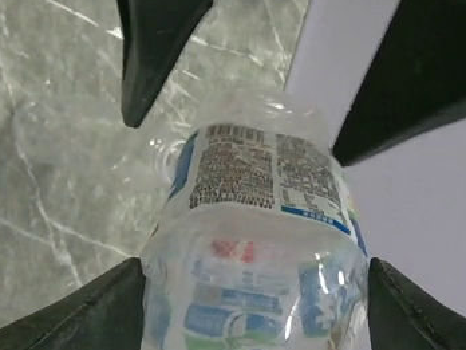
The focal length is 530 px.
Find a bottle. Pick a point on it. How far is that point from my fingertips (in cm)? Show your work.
Where the fingertips would meet: pixel (254, 271), depth ≈ 14.9 cm
Bottle: pixel (256, 262), depth ≈ 13.0 cm
Forward = object depth - fingertip depth = 13.0 - 14.9 = -1.9 cm
Right of the fingertips ≈ 0.1 cm
Down from the fingertips ≈ -0.5 cm
Straight-line distance = sqrt(forward^2 + right^2 + down^2) = sqrt((-1.9)^2 + 0.1^2 + (-0.5)^2) = 2.0 cm
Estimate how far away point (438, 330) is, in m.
0.092
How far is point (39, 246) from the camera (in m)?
0.512
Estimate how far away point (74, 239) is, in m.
0.543
